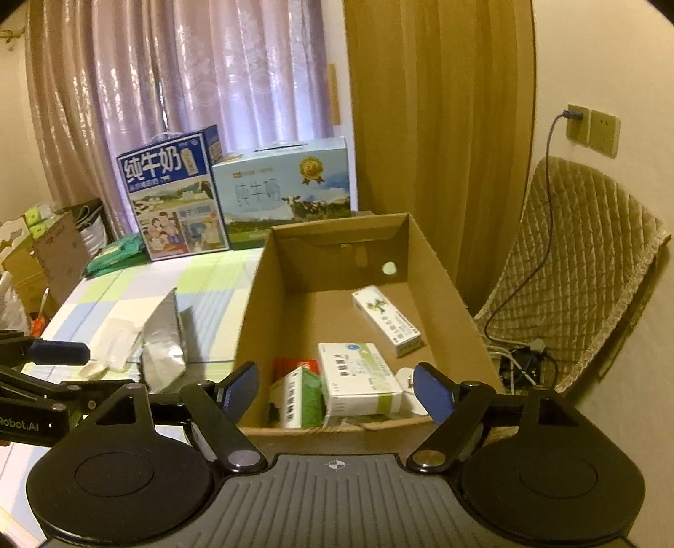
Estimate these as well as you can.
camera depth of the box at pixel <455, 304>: 12.1in
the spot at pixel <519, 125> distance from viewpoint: 26.1in
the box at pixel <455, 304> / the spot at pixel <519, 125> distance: 27.2in
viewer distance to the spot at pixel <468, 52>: 21.7in
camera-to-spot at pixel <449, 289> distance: 12.8in
